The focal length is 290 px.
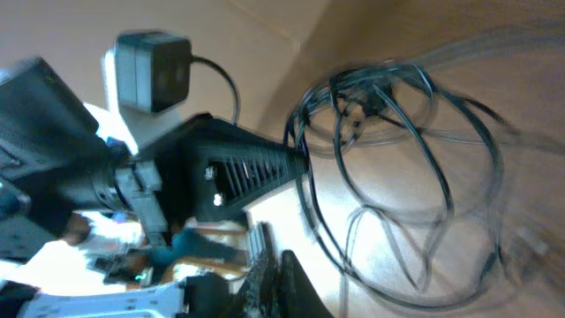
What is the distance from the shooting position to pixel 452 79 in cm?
34.7

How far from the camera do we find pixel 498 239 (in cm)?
25.3

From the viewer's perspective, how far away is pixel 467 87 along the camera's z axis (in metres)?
0.327

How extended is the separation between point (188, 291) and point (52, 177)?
0.264 metres

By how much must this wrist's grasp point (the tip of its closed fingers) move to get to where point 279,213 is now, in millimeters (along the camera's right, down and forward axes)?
(-1, 81, 507)

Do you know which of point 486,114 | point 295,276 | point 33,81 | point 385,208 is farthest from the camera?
point 385,208

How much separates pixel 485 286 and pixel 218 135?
0.863 feet

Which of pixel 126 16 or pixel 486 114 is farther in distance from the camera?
pixel 126 16

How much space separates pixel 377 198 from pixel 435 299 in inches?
5.43

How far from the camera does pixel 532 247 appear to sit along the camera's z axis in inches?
9.10

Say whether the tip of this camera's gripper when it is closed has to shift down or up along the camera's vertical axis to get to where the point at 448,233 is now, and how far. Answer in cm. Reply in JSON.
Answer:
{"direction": "down", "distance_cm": 4.2}

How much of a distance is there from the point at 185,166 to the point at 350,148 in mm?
336

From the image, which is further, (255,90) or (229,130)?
(255,90)

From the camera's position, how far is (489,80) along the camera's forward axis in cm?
30.7

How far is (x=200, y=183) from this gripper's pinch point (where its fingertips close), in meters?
0.110

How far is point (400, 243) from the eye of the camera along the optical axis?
1.103 ft

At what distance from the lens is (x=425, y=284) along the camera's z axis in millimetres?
294

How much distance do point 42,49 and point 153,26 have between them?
26.0 centimetres

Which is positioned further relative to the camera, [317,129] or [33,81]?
[317,129]

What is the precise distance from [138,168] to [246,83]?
0.681 meters

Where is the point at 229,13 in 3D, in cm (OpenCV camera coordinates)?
(-12.3, -35.5, 70.2)

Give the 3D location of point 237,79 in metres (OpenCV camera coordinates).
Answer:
(-0.119, -0.220, 0.796)

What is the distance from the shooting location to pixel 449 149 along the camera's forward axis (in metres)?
0.321

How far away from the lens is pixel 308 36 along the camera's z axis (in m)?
0.769

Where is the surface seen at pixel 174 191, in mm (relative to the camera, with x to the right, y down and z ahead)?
(-67, 21, 181)

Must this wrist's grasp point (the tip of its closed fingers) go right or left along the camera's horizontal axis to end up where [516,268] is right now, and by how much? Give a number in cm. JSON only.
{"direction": "right", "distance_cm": 19.6}

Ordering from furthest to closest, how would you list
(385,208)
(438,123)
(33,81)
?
(385,208)
(438,123)
(33,81)
